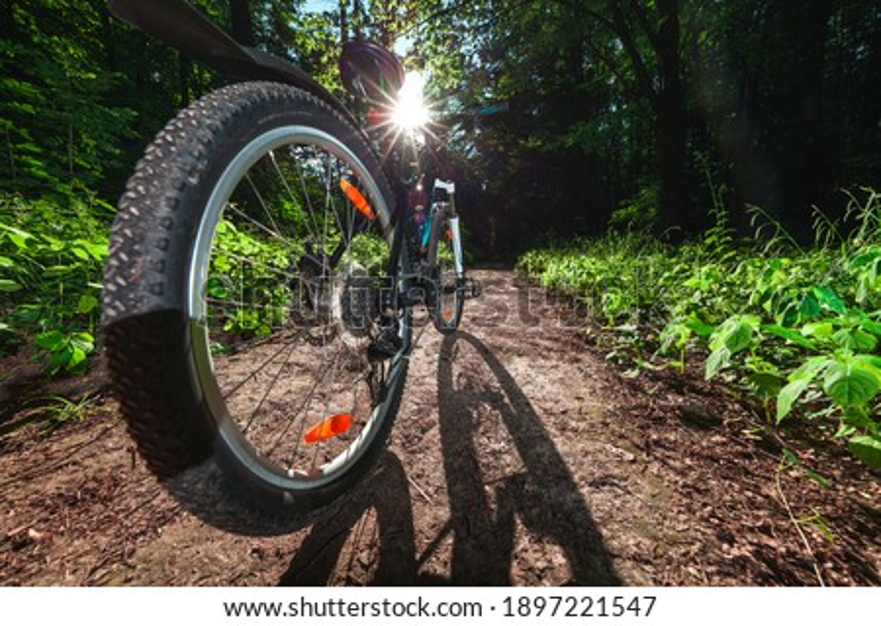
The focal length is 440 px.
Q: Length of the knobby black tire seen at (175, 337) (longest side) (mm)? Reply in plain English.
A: The longest visible dimension of the knobby black tire seen at (175, 337) is 670 millimetres.
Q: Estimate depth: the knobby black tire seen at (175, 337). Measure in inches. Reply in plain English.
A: The camera sees the knobby black tire seen at (175, 337) at a depth of 26 inches.
